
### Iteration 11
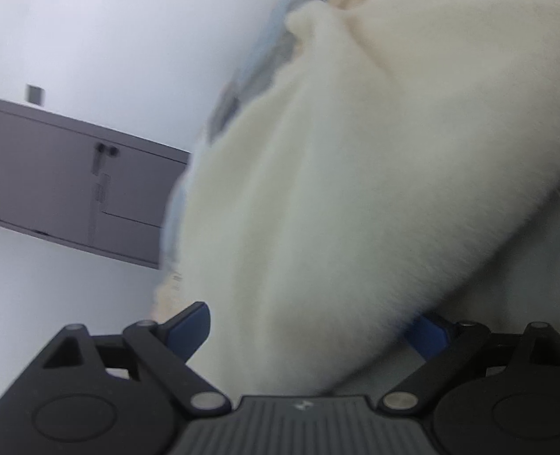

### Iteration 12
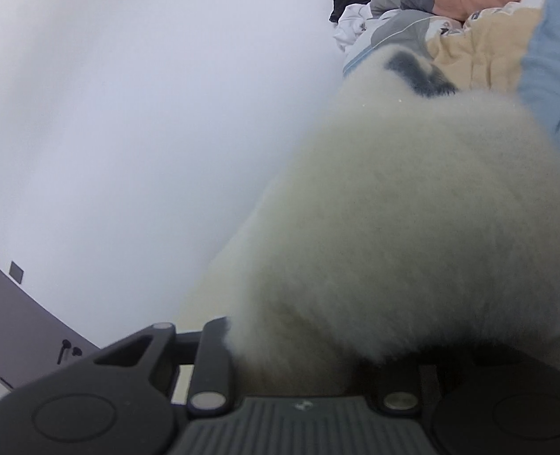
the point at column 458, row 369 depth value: 64 mm.
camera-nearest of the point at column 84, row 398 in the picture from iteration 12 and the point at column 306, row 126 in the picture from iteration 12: The point at column 84, row 398 in the picture from iteration 12.
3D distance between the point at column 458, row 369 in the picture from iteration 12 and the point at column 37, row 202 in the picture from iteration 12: 1515 mm.
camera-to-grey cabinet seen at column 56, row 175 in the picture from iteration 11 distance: 1468 mm.
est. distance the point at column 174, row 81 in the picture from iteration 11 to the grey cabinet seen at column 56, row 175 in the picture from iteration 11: 867 mm.
